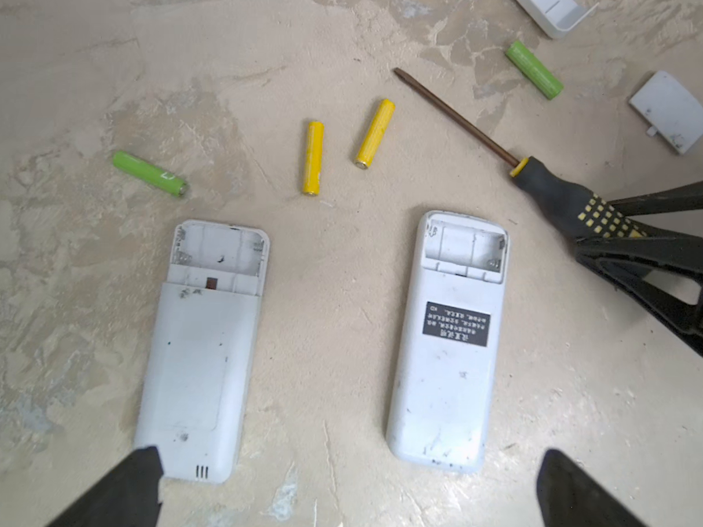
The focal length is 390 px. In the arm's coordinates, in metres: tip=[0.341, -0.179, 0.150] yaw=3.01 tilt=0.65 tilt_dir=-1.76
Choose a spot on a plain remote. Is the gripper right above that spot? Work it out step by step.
Plain remote: at (198, 352)
Going straight down, the gripper lands at: (333, 388)
Gap right in the image ~ -0.072 m
Gap up in the image ~ 0.022 m
Image right, in the arm's axes = (cos(yaw), sin(yaw)) = (cos(3.01), sin(3.01)) = (-0.991, 0.131)
Image up, in the arm's axes = (-sin(yaw), cos(yaw)) = (-0.131, -0.991)
Move = gap right * image right + gap up * image up = -0.072 * (-0.991, 0.131) + 0.022 * (-0.131, -0.991) = (0.068, -0.031) m
Target = tip + move = (0.341, -0.179) + (0.068, -0.031) = (0.409, -0.210) m
Length of the move = sqrt(0.068**2 + (-0.031)**2) = 0.075 m
Lined up (within 0.02 m)? 0.075 >= 0.02, so no
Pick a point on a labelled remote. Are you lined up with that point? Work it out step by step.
Labelled remote: at (445, 335)
Going straight down, the gripper lands at: (333, 388)
Gap right in the image ~ 0.062 m
Gap up in the image ~ 0.028 m
Image right, in the arm's axes = (cos(yaw), sin(yaw)) = (cos(3.01), sin(3.01)) = (-0.991, 0.131)
Image up, in the arm's axes = (-sin(yaw), cos(yaw)) = (-0.131, -0.991)
Move = gap right * image right + gap up * image up = 0.062 * (-0.991, 0.131) + 0.028 * (-0.131, -0.991) = (-0.065, -0.020) m
Target = tip + move = (0.341, -0.179) + (-0.065, -0.020) = (0.276, -0.199) m
Length of the move = sqrt((-0.065)**2 + (-0.020)**2) = 0.068 m
Lined up (within 0.02 m)? 0.068 >= 0.02, so no
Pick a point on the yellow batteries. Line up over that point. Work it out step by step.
Yellow batteries: at (311, 158)
Going straight down, the gripper lands at: (333, 388)
Gap right in the image ~ -0.013 m
Gap up in the image ~ 0.127 m
Image right, in the arm's axes = (cos(yaw), sin(yaw)) = (cos(3.01), sin(3.01)) = (-0.991, 0.131)
Image up, in the arm's axes = (-sin(yaw), cos(yaw)) = (-0.131, -0.991)
Move = gap right * image right + gap up * image up = -0.013 * (-0.991, 0.131) + 0.127 * (-0.131, -0.991) = (-0.004, -0.128) m
Target = tip + move = (0.341, -0.179) + (-0.004, -0.128) = (0.337, -0.307) m
Length of the move = sqrt((-0.004)**2 + (-0.128)**2) = 0.128 m
Lined up to begin with (within 0.02 m)? 0.128 >= 0.02, so no
